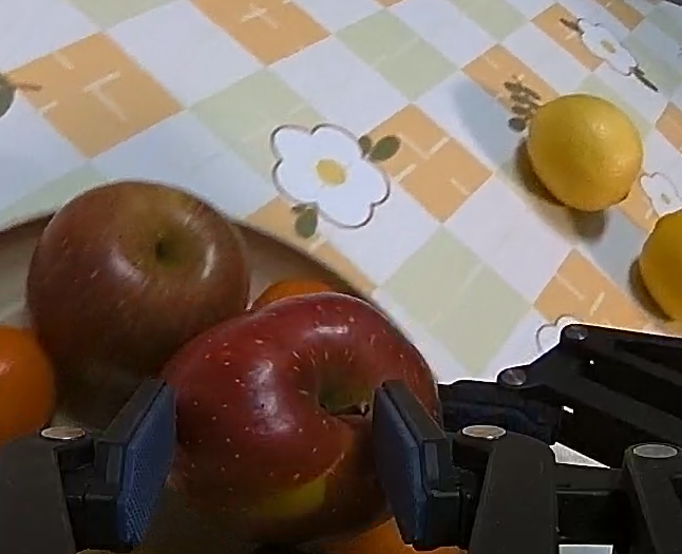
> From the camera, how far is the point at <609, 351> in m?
The camera is 0.215 meters from the point at <609, 351>.
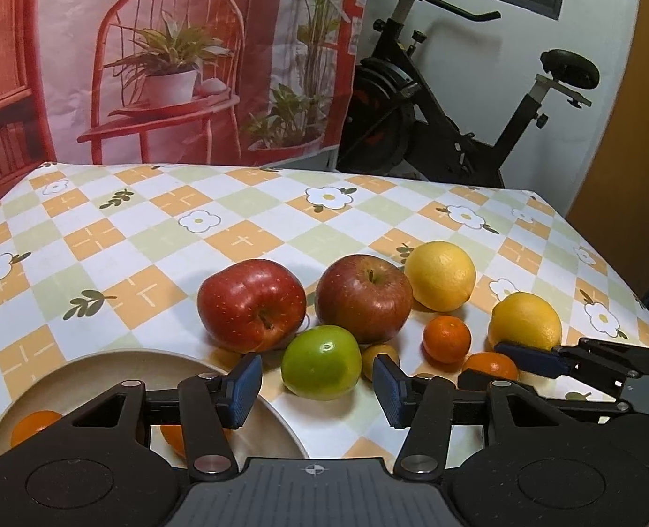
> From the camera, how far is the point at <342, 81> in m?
The camera is 1.159 meters from the point at <342, 81>.
